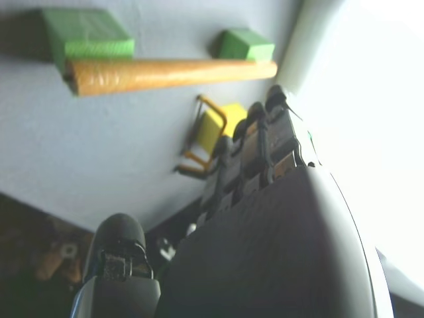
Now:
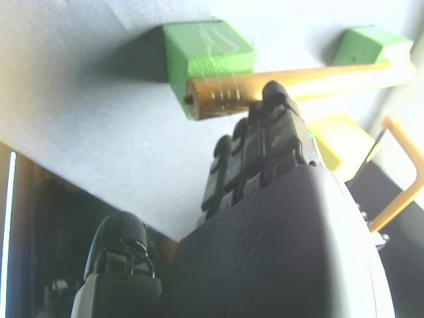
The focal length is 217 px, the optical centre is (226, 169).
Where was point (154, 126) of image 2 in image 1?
[43, 105]
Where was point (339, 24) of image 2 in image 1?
[219, 25]
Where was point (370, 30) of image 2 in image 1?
[243, 32]
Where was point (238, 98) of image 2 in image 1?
[118, 79]
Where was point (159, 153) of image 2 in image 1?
[52, 134]
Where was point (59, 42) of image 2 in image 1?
out of view
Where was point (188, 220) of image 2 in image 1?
[98, 207]
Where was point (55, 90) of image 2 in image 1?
out of view
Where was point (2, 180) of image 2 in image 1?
out of view
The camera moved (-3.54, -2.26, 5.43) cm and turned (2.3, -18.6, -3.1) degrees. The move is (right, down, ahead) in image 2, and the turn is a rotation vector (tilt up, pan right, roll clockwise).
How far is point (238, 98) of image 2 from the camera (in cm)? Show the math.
In image 1: (118, 79)
Lens distortion: small
With the camera's turn undone = (118, 79) rotated by (-2.3, 18.6, 3.1) degrees = (201, 94)
Parallax in x = 201 - 238 = -37 px
Pixels from centre = 201 - 226 = -25 px
Depth = (focal length * move right - pixels from centre * move ahead) / parallax = (217 * (-3.54) - (-25) * 5.43) / (-37) = (-768.18 - (-135.75)) / (-37) = -632.43 / (-37) = 17.1 cm
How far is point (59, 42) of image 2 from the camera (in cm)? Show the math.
In image 1: out of view, so can't triangulate
Estimated depth ≈ 16.4 cm
